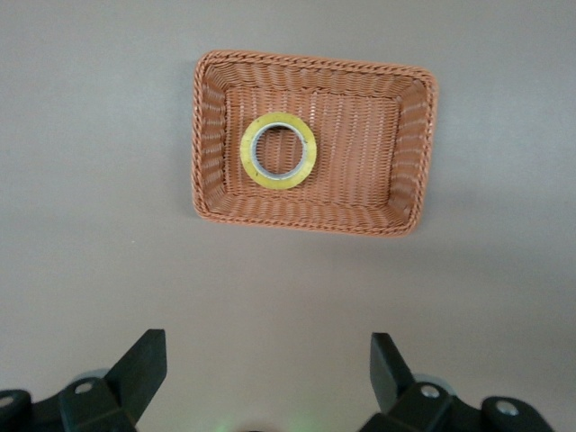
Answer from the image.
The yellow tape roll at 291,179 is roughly 11 centimeters across.
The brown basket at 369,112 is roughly 24 centimeters across.
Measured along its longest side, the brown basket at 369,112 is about 34 centimeters.
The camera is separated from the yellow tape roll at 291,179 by 52 centimeters.
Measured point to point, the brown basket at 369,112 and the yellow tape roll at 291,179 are 17 centimeters apart.
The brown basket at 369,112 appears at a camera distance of 55 centimeters.
